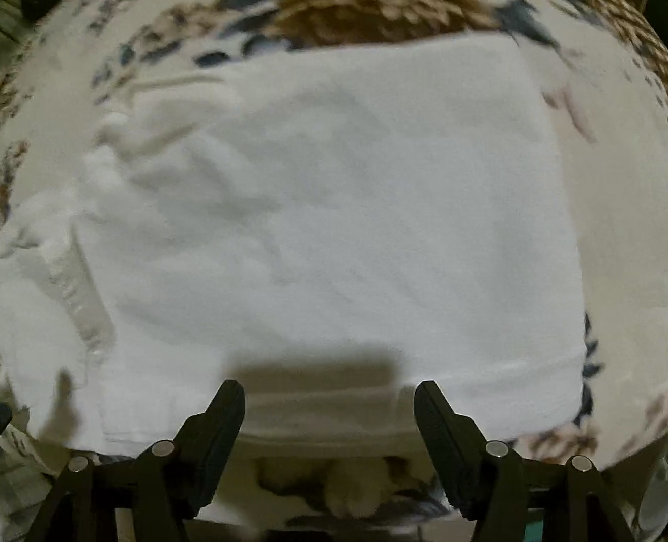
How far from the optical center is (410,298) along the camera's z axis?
158 mm

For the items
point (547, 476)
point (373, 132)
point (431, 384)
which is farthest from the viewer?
point (373, 132)

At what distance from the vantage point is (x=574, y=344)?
0.142 meters

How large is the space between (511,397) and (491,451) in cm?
10.7

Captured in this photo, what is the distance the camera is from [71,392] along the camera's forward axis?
0.199 m

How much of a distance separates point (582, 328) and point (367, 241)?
14.0 centimetres

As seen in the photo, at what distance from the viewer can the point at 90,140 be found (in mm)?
186

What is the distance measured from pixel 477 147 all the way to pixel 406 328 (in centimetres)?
10.4

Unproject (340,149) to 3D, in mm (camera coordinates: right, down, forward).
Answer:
(3, -62, 152)

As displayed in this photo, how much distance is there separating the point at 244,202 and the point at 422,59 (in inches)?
5.06

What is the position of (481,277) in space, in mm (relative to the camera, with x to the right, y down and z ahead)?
(76, 2, 150)

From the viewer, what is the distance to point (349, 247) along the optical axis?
6.28 inches

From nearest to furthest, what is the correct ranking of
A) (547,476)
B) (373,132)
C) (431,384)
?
(547,476) < (431,384) < (373,132)

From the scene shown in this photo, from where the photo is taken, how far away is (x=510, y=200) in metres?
0.142

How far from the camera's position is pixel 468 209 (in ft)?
0.481

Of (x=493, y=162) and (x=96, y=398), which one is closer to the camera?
(x=493, y=162)

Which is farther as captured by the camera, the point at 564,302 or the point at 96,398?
the point at 96,398

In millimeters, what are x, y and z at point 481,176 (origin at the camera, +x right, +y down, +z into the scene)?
(75, -50, 143)

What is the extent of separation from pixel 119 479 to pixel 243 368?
12.6 centimetres

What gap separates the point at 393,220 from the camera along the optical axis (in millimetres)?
154

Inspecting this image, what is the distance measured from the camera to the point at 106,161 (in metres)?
0.177

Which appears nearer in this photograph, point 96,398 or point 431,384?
point 431,384

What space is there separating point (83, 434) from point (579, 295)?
41.6 cm
